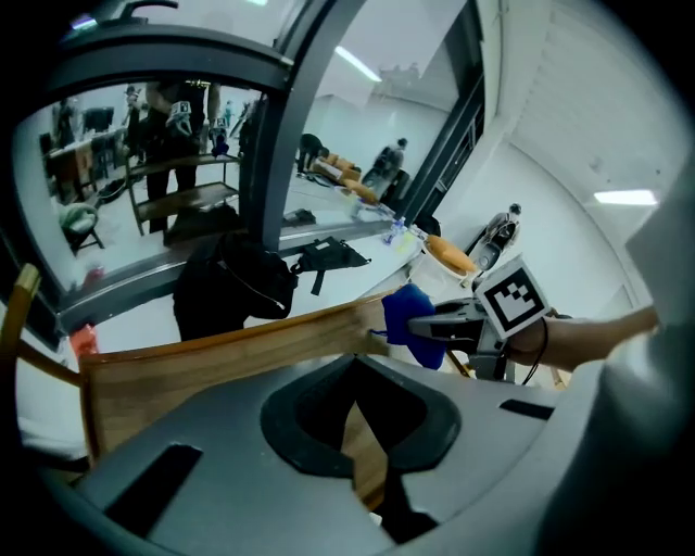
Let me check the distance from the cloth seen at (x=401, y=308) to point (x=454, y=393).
202 mm.
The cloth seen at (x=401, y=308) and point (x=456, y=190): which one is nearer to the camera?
The cloth seen at (x=401, y=308).
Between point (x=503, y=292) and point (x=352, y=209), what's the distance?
1433 mm.
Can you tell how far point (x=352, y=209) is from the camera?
1416 mm.
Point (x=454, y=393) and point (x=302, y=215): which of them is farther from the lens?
Point (x=302, y=215).
